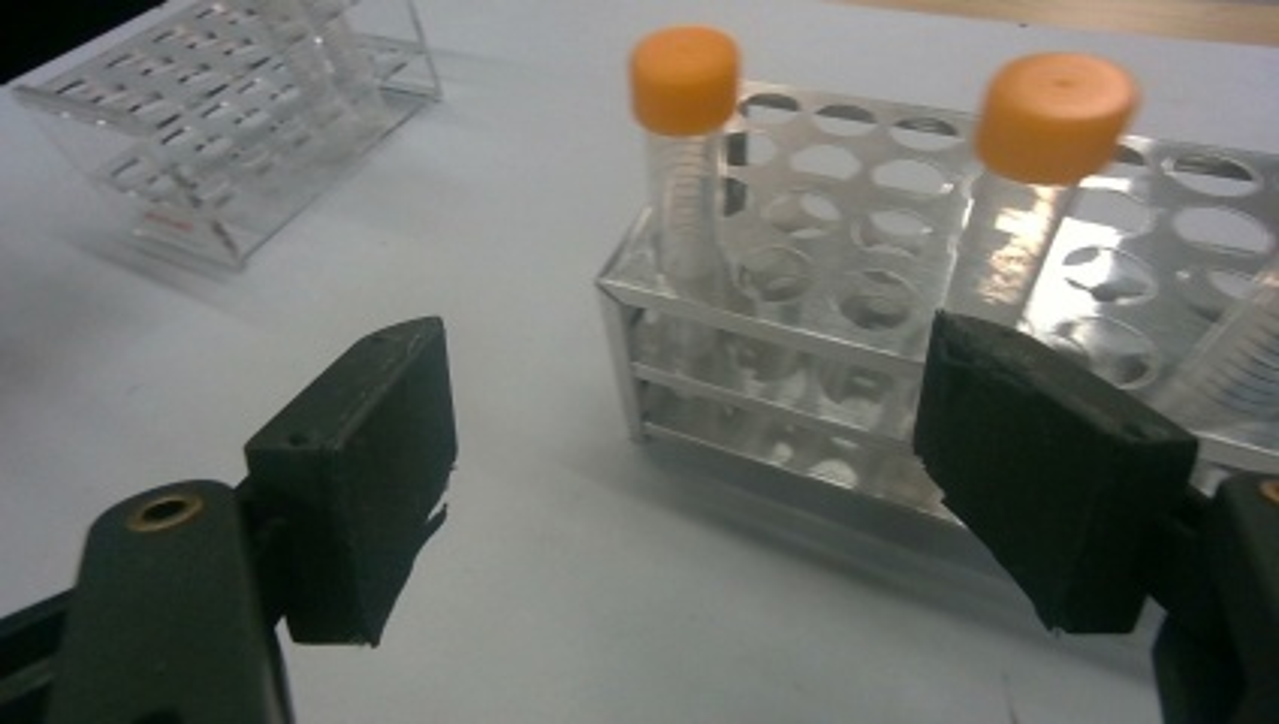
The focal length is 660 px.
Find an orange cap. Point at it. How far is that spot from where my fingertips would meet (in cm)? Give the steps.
Where the fingertips would meet: at (690, 400), depth ~ 11.2 cm
Orange cap: at (1060, 110), depth ~ 9.6 cm
Forward = object depth - fingertip depth = 9.6 - 11.2 = -1.6 cm
Right of the fingertips ~ 5.3 cm
Down from the fingertips ~ -4.4 cm
Distance = sqrt(forward**2 + right**2 + down**2) = sqrt((-1.6)**2 + 5.3**2 + (-4.4)**2) = 7.1 cm
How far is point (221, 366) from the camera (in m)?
0.26
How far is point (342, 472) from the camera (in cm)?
6.8
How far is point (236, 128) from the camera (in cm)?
27.7
